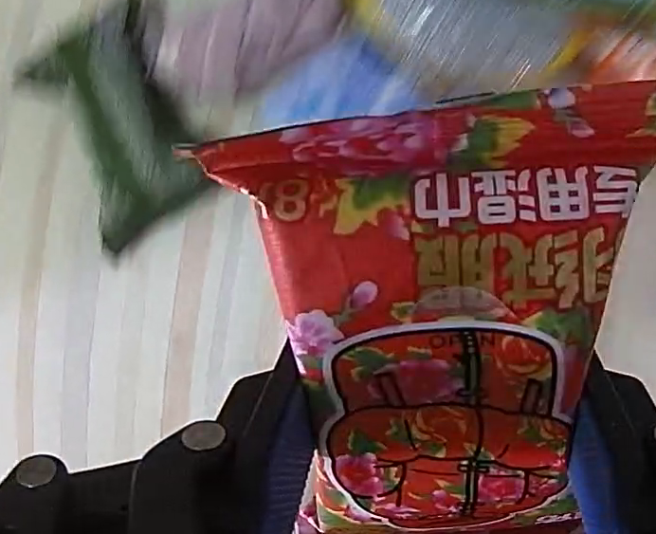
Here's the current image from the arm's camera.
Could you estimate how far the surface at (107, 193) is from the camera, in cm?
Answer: 28.2 cm.
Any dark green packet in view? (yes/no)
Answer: Yes.
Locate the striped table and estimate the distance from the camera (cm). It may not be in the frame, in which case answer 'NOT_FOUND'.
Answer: (4, 285), 30.1 cm
